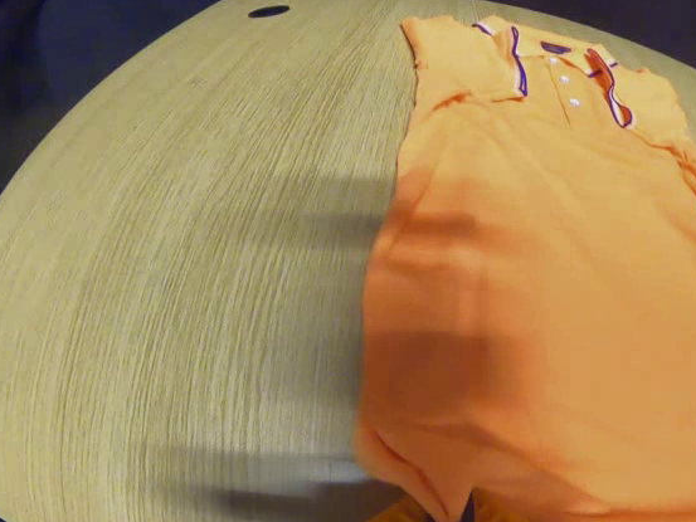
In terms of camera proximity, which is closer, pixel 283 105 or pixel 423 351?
pixel 423 351

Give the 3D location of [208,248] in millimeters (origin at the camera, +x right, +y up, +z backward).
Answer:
(-77, 10, -212)

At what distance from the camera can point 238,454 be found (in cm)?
15.2

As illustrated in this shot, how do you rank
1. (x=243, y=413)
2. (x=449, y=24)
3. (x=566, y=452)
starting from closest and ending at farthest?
(x=566, y=452)
(x=243, y=413)
(x=449, y=24)

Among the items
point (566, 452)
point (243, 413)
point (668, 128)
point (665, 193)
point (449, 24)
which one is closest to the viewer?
point (566, 452)

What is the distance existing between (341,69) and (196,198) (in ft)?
0.619

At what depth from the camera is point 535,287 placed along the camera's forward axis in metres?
0.184

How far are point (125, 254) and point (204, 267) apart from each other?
58 mm

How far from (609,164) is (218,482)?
0.329 meters

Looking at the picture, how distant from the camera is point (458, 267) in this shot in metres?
0.193

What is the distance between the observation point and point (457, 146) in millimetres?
248

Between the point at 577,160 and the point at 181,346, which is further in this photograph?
the point at 577,160

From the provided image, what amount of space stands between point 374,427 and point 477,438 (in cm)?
4.3

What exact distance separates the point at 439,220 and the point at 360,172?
6.2 centimetres

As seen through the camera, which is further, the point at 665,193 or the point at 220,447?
the point at 665,193

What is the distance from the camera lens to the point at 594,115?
11.37 inches

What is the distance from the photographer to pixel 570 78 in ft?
1.099

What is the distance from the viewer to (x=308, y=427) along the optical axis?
15.8 centimetres

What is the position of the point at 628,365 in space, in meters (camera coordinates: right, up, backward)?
(0.135, -0.055, -0.155)

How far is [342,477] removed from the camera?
14.5 cm

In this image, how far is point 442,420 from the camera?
0.145 meters

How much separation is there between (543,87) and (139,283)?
1.180 feet

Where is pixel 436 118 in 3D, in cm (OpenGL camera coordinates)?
(5.5, 11.6, -26.5)
